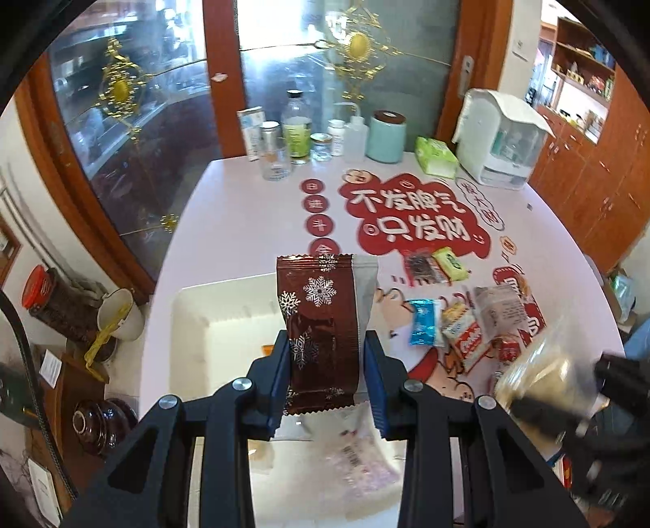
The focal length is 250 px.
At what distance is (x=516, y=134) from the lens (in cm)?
45.8

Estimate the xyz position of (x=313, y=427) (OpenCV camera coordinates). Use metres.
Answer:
(-0.012, 0.180, 0.256)

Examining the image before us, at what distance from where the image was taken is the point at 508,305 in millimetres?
313

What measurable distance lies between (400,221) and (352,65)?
44.4 cm

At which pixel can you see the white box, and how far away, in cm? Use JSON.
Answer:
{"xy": [219, 321], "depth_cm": 33.1}

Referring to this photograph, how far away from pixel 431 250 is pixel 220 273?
375 mm

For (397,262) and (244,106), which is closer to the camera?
(397,262)

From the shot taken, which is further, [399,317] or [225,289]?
[399,317]

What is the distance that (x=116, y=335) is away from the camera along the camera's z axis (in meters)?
0.879

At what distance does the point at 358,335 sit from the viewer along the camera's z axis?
112 mm

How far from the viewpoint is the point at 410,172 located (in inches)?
23.53

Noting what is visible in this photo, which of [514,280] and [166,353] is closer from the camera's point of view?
[166,353]

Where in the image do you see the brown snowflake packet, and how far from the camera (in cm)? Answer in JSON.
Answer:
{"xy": [321, 325], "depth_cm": 11.1}

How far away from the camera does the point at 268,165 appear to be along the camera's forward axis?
1.778 ft

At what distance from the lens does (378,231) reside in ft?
1.494

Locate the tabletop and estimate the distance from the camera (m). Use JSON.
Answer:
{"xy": [252, 219], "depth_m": 0.467}

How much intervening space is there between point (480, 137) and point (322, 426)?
746 mm

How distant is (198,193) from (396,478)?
2.146 ft

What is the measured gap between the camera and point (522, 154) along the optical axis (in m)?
0.500

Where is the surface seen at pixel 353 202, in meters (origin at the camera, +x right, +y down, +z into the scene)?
(0.063, -0.151, 0.504)
